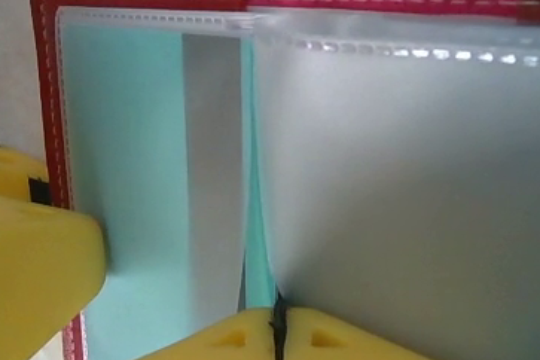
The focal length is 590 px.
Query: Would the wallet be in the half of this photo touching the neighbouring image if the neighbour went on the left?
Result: no
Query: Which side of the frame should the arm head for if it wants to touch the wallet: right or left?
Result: right
